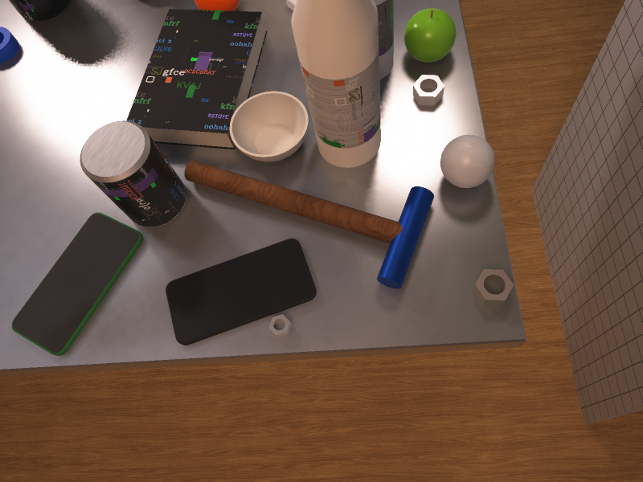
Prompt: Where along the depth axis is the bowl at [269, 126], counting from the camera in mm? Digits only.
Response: 642

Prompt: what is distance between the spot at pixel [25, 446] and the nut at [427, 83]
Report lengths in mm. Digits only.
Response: 1492

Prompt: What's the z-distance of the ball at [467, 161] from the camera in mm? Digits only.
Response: 534

